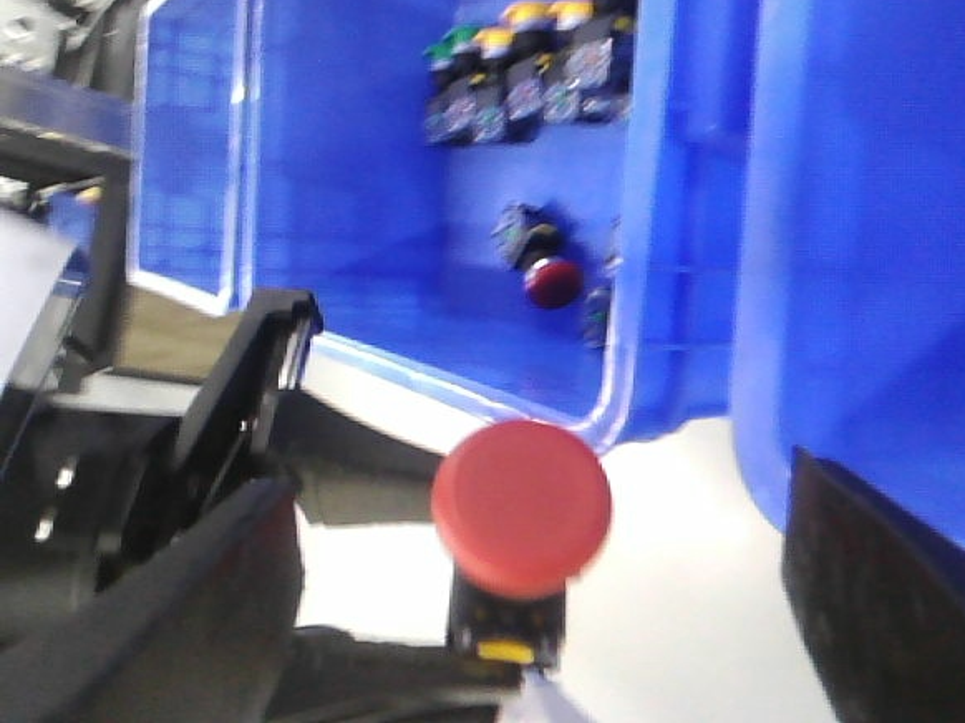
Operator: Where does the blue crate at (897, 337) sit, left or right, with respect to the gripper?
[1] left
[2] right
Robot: [2]
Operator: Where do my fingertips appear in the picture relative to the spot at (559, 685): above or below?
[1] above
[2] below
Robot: [1]
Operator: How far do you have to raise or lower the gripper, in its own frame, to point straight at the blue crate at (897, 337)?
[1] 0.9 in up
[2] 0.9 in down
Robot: [2]
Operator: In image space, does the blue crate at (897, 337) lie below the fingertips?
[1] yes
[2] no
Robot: [2]
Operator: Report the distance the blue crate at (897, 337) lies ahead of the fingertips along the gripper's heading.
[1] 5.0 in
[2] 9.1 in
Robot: [1]
